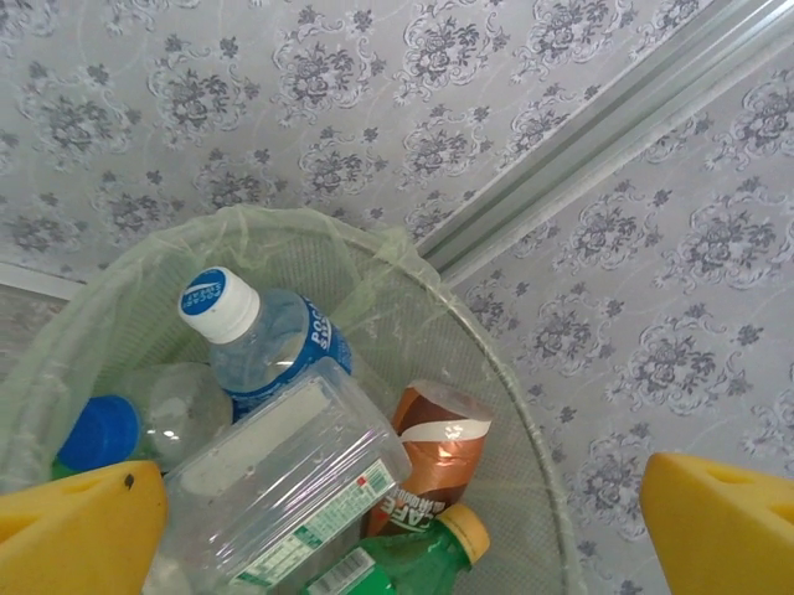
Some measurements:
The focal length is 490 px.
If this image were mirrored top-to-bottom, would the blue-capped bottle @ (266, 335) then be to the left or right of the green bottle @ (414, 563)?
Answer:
left
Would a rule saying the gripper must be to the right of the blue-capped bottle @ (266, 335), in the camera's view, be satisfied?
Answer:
yes
